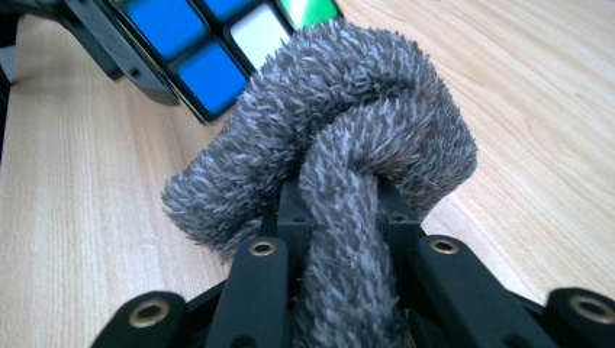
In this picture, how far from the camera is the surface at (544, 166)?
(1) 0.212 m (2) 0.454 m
1
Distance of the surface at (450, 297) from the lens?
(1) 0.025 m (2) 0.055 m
2
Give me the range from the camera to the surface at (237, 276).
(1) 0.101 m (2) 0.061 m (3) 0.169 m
2
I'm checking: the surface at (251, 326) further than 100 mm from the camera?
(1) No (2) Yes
1
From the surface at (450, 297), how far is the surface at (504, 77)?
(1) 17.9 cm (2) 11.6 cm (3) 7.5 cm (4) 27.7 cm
4
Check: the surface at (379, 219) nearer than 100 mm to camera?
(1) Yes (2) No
1
